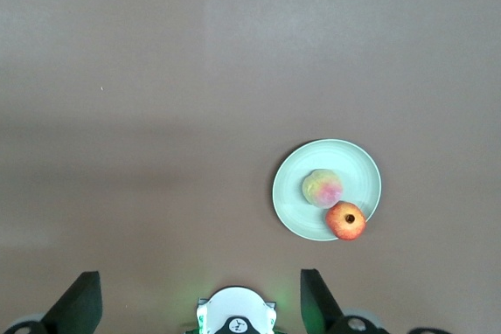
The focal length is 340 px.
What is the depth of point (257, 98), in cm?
67.9
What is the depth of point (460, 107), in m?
0.67
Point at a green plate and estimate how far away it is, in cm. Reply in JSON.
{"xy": [340, 156], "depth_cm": 70.0}
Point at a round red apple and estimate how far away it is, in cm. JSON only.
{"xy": [346, 221], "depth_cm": 66.3}
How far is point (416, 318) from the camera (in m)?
0.80
